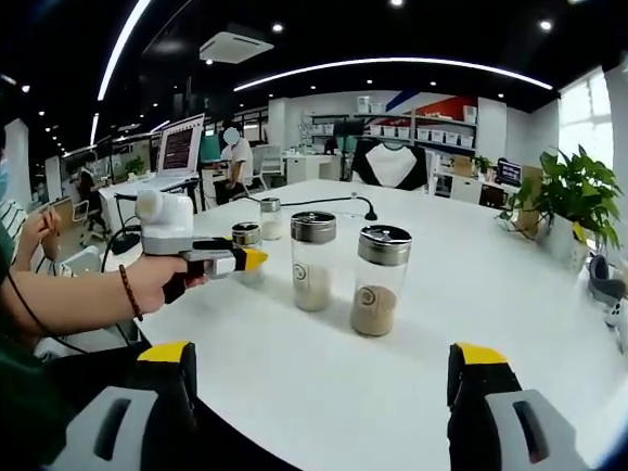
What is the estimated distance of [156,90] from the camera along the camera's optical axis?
10.421 feet

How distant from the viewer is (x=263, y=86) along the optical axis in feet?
17.046

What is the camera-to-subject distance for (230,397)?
16.5 centimetres

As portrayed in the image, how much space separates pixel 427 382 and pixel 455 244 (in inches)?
16.00

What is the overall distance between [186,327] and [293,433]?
194 mm

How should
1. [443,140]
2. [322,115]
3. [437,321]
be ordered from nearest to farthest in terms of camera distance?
[437,321] < [443,140] < [322,115]

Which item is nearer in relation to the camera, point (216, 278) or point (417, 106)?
point (216, 278)

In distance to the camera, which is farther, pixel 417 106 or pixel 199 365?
pixel 417 106

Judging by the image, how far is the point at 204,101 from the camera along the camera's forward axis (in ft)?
5.476

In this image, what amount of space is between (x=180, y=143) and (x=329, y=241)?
847 millimetres

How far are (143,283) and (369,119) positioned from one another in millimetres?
5674

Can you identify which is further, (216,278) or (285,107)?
(285,107)

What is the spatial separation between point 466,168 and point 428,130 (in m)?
2.317

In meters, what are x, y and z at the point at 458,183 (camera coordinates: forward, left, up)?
(2.302, -1.718, 0.635)

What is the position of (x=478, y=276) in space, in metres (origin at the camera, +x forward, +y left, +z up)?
(0.351, -0.316, -0.076)

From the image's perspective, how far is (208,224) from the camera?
61.4cm

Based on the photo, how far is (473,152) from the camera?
12.061 feet

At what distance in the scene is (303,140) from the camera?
18.830 feet

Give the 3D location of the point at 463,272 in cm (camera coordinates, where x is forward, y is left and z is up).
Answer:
(36.5, -28.5, -6.9)

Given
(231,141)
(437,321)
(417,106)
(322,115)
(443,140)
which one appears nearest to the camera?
(437,321)

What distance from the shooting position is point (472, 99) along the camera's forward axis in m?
3.477

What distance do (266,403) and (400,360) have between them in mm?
145

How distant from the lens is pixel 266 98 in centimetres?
551.0
